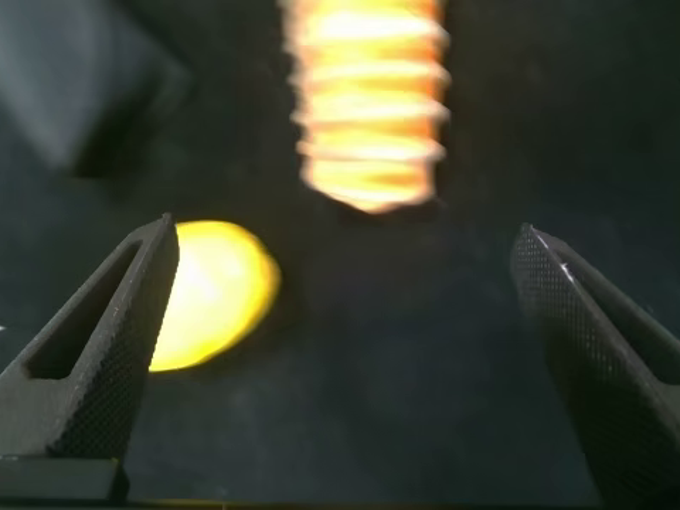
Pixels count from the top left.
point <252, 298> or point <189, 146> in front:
point <252, 298>
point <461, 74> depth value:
22 centimeters
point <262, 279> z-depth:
19 centimeters
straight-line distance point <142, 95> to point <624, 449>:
21 centimeters
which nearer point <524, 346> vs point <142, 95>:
point <142, 95>
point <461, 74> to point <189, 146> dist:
13 centimeters
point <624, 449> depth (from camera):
8 centimeters
